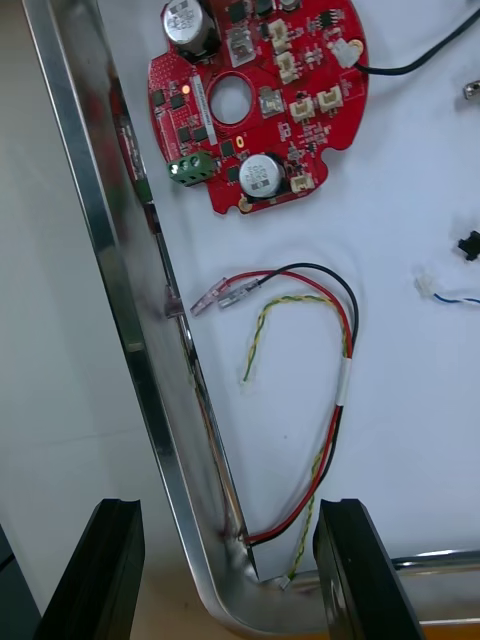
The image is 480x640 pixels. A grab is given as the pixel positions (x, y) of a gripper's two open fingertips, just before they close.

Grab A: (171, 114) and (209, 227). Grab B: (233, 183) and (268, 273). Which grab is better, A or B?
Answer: A

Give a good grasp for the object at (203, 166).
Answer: [[182, 133], [207, 206]]

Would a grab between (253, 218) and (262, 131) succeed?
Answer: Yes

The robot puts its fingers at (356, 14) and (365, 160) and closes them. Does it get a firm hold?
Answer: No

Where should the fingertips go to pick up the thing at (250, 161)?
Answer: [[276, 224], [277, 126]]

